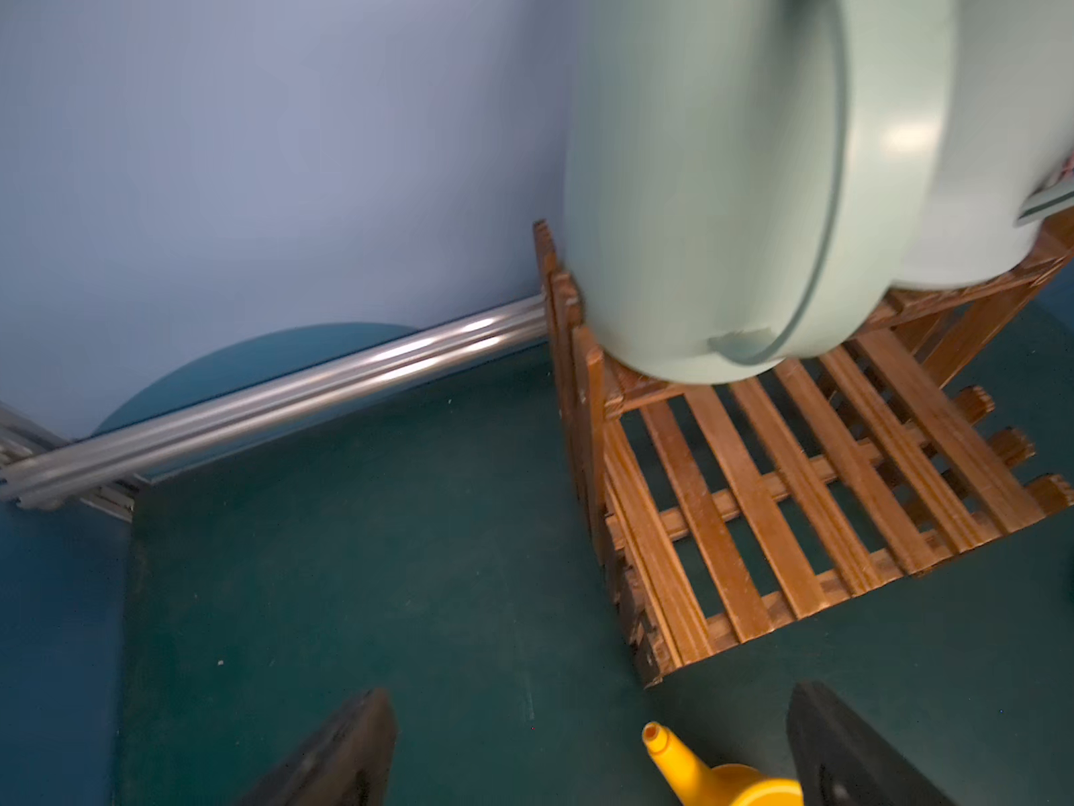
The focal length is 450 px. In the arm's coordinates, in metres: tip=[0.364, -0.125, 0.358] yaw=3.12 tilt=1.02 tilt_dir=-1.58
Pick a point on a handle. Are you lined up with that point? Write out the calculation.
Handle: pixel (897, 54)
Going straight down, the gripper lands at: (599, 710)
Gap right in the image: about 0.070 m
Gap up in the image: about 0.114 m
Image right, in the arm's axes = (cos(yaw), sin(yaw)) = (cos(3.12), sin(3.12)) = (-1.000, 0.022)
Image up, in the arm's axes = (-sin(yaw), cos(yaw)) = (-0.022, -1.000)
Move = gap right * image right + gap up * image up = 0.070 * (-1.000, 0.022) + 0.114 * (-0.022, -1.000) = (-0.073, -0.112) m
Goal = tip + move = (0.364, -0.125) + (-0.073, -0.112) = (0.291, -0.237) m
Distance to move = sqrt((-0.073)^2 + (-0.112)^2) = 0.134 m
Lined up (within 0.02 m)? 0.134 >= 0.02, so no
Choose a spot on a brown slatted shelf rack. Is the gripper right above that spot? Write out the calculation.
Brown slatted shelf rack: pixel (932, 485)
Going straight down, the gripper lands at: (599, 710)
Gap right in the image: about 0.241 m
Gap up in the image: about 0.126 m
Image right, in the arm's axes = (cos(yaw), sin(yaw)) = (cos(3.12), sin(3.12)) = (-1.000, 0.022)
Image up, in the arm's axes = (-sin(yaw), cos(yaw)) = (-0.022, -1.000)
Move = gap right * image right + gap up * image up = 0.241 * (-1.000, 0.022) + 0.126 * (-0.022, -1.000) = (-0.244, -0.121) m
Goal = tip + move = (0.364, -0.125) + (-0.244, -0.121) = (0.120, -0.246) m
Distance to move = sqrt((-0.244)^2 + (-0.121)^2) = 0.272 m
Lined up (within 0.02 m)? 0.272 >= 0.02, so no
